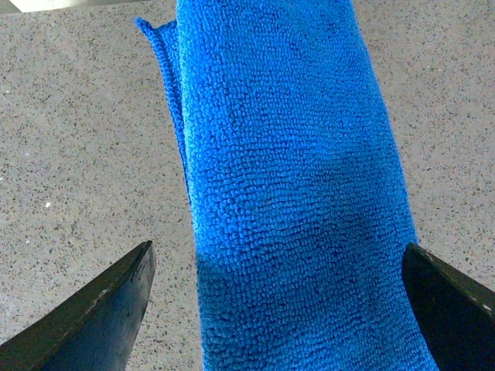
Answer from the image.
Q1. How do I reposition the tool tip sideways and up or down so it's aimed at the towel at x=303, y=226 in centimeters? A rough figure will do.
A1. right: 1 centimetre and up: 1 centimetre

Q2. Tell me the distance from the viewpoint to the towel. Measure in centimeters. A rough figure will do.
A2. approx. 10 centimetres

